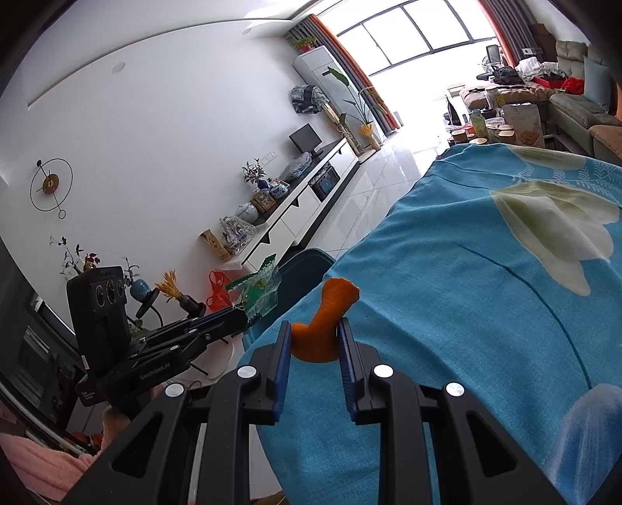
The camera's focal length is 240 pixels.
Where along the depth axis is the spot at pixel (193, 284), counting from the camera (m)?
The depth is 1.568 meters.
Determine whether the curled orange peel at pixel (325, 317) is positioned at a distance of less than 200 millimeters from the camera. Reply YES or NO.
YES
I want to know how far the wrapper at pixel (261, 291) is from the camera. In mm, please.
That's 198 millimeters.
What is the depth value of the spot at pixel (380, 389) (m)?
Depth: 0.071 meters.
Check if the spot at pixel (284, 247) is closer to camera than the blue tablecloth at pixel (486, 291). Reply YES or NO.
NO
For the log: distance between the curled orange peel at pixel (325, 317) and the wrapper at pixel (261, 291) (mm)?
Close to 96 millimeters.
